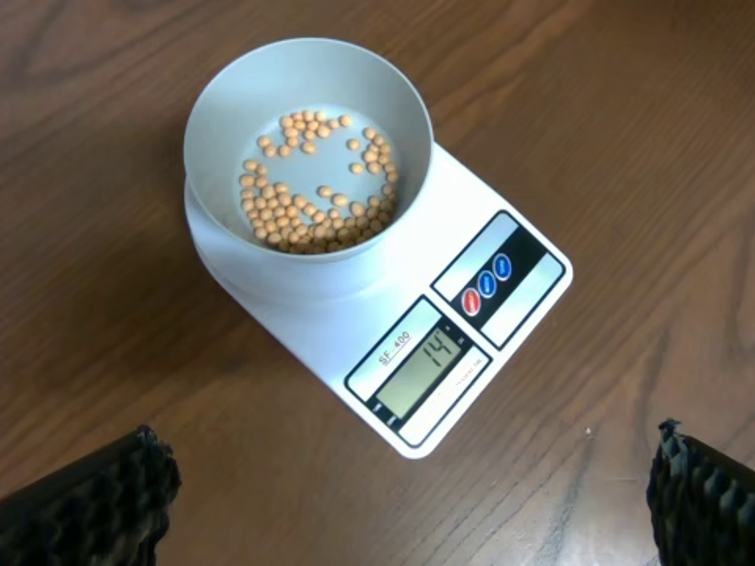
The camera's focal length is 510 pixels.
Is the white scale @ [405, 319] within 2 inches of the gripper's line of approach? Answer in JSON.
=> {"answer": false}
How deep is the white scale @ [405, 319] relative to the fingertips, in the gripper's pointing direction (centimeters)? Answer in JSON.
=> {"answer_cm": 18.1}
